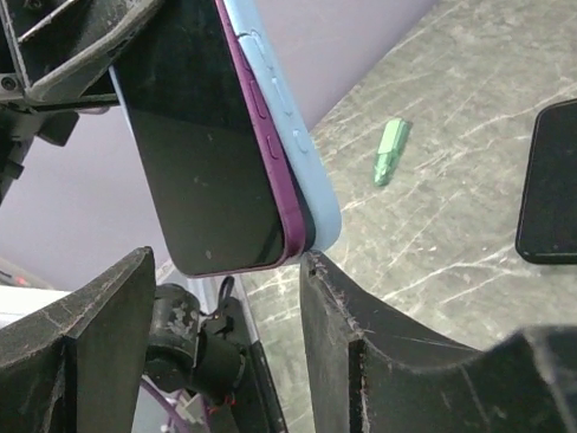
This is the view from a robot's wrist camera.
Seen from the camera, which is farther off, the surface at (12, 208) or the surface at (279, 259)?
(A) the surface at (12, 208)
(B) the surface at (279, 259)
A
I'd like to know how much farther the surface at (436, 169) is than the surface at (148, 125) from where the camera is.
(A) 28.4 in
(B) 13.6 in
B
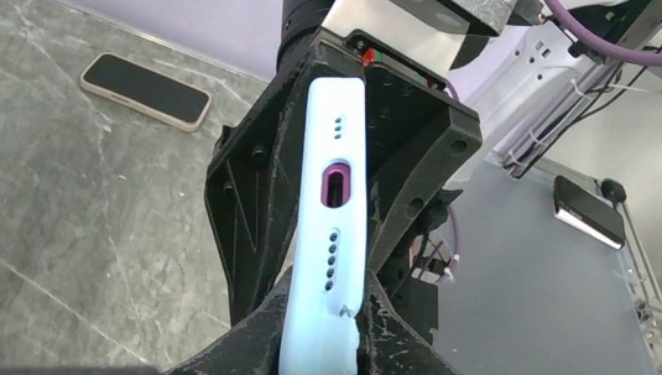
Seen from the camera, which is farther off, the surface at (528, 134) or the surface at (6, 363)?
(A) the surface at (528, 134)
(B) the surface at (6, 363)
A
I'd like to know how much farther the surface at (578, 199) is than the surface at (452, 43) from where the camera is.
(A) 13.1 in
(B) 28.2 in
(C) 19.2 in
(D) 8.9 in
B
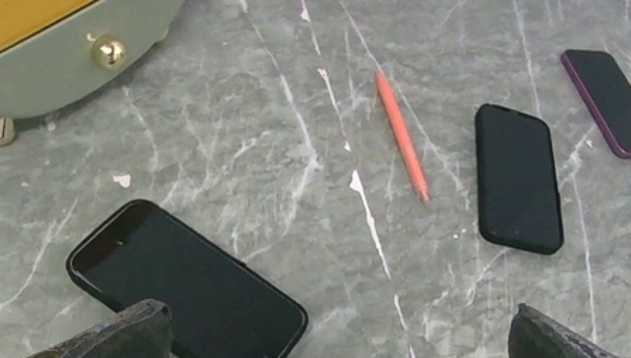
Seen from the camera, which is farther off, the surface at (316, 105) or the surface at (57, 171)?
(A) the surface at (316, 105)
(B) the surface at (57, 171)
A
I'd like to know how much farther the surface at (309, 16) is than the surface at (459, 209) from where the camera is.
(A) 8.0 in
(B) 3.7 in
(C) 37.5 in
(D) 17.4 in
B
